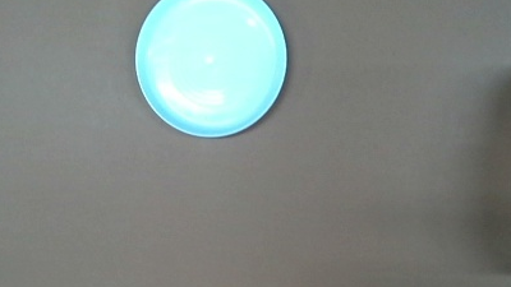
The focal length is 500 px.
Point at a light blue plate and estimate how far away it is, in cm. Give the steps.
Location: (210, 47)
Edges: (136, 58), (286, 58)
Apparent size = 286 - 136 = 150 px
Physical size ~ 18.6 cm
Distance from the camera = focal length * physical size / apparent size = 500 * 18.6 / 150 = 62.0 cm
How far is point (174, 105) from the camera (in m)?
0.624
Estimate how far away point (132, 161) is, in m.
0.647
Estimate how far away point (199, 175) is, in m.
0.643
